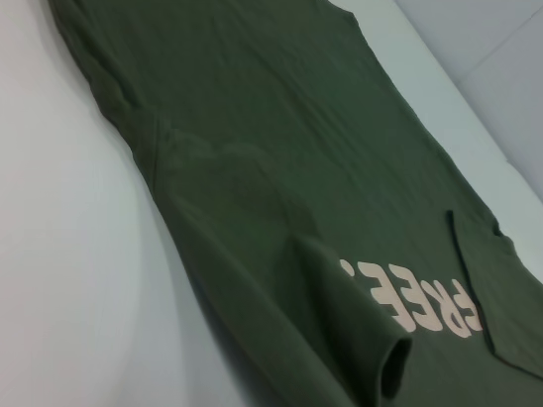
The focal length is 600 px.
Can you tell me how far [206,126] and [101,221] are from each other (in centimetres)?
12.9

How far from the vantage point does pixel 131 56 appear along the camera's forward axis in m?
0.372

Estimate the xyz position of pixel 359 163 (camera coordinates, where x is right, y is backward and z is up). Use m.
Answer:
(0.075, -0.514, 0.034)

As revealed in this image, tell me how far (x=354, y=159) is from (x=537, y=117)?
0.657 meters

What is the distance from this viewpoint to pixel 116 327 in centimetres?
23.6

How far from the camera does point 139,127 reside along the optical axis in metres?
0.324

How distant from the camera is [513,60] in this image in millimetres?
1075

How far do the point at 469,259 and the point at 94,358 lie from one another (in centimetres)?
40.4

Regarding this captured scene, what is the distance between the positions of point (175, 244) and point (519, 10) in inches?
39.06

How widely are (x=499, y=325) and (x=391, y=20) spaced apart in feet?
2.394

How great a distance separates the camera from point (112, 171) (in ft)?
0.968

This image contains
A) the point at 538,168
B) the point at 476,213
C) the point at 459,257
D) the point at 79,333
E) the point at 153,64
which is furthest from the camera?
the point at 538,168

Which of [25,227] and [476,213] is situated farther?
[476,213]

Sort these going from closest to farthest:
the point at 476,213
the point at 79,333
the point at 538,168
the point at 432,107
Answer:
the point at 79,333, the point at 476,213, the point at 432,107, the point at 538,168

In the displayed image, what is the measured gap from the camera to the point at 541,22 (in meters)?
1.051

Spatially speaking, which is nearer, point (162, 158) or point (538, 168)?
point (162, 158)

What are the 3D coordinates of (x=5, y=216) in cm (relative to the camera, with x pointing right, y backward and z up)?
(-10.3, -23.6, -0.5)

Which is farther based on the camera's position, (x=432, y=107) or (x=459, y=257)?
(x=432, y=107)

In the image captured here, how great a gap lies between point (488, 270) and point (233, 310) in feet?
1.173

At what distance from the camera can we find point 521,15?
3.535ft

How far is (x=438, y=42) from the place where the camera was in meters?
1.179

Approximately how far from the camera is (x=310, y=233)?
37.6cm

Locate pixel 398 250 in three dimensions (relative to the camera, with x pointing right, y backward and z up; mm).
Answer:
(97, -459, -35)
